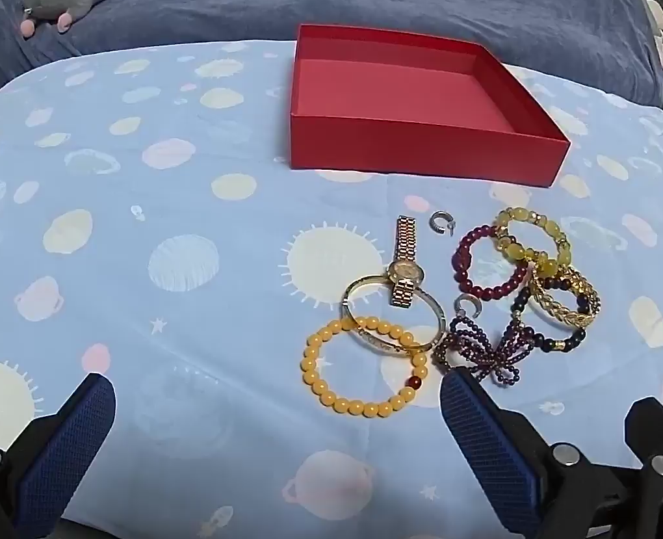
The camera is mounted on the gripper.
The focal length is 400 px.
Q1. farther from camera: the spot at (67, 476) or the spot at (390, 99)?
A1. It's the spot at (390, 99).

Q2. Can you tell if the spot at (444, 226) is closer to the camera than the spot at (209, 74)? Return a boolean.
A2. True

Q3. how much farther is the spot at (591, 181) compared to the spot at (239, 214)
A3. Looks like 7.1 centimeters.

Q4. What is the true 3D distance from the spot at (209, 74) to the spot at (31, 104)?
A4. That's roughly 25.3 centimeters.

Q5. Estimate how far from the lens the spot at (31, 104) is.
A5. I'd say 38.7 centimeters.

